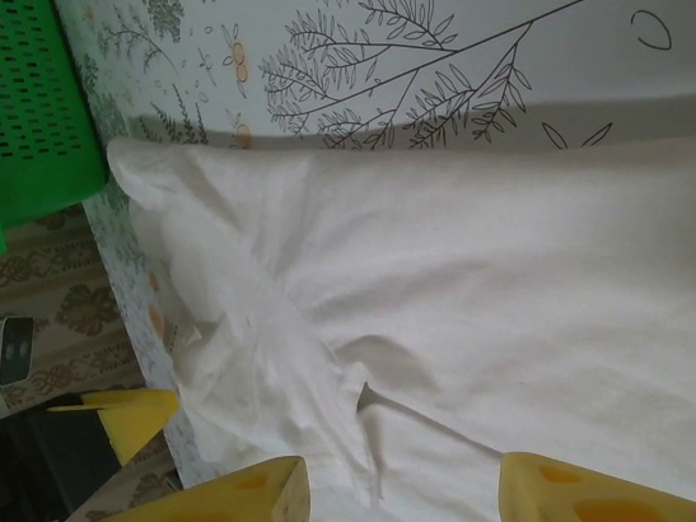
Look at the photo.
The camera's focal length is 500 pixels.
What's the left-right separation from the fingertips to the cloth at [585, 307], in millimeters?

50 mm right.

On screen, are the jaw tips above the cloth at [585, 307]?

No.

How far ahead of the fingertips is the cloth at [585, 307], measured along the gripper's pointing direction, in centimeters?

Approx. 5.0 cm.

